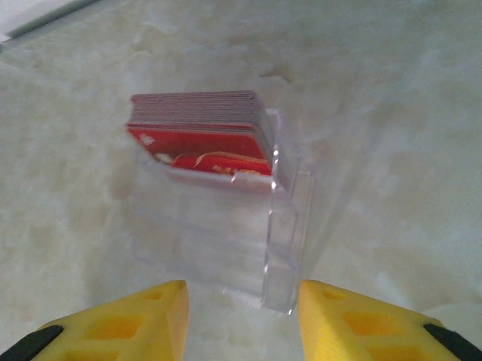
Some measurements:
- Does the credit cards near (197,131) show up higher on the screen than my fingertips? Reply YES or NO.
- YES.
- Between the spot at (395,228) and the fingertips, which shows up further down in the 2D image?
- The fingertips.
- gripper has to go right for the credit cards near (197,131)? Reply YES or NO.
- NO.
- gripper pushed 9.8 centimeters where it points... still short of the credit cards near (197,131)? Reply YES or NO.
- NO.
